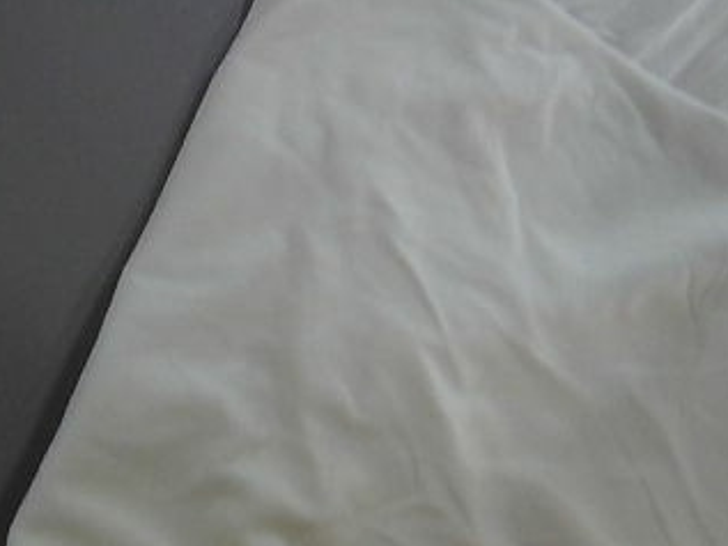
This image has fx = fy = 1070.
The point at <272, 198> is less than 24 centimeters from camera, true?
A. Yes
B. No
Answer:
B.
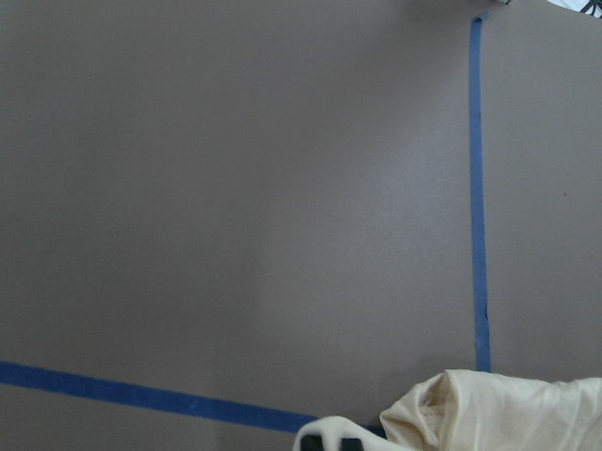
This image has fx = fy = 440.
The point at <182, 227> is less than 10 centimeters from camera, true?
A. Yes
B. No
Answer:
B.
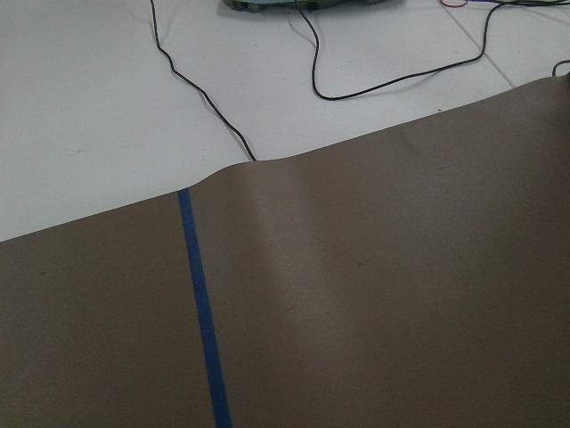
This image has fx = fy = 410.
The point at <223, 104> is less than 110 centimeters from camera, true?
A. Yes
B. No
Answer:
A.
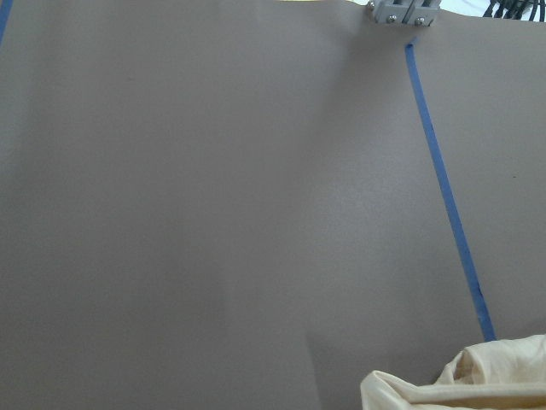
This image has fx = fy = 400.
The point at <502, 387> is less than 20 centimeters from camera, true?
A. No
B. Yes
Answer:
A.
